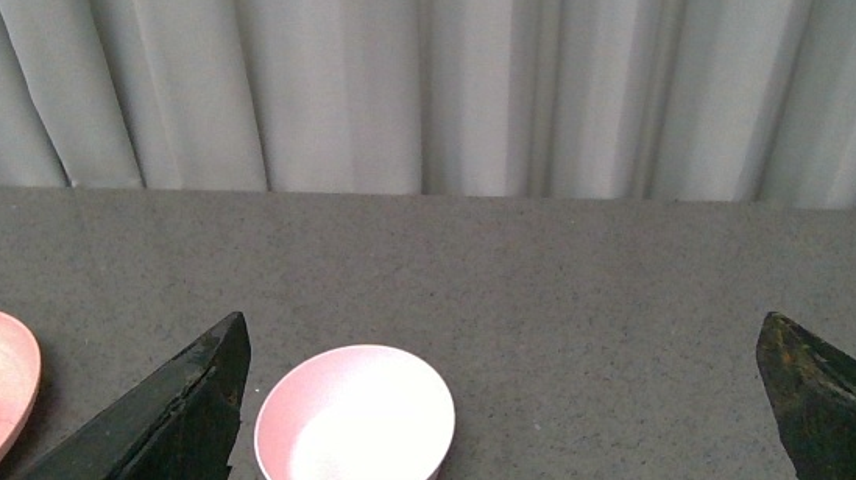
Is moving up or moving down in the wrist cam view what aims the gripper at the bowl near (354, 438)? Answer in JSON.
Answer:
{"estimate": "down"}
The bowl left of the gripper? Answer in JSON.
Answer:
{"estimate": true}
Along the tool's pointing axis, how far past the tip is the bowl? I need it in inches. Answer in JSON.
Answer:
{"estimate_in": 8.0}
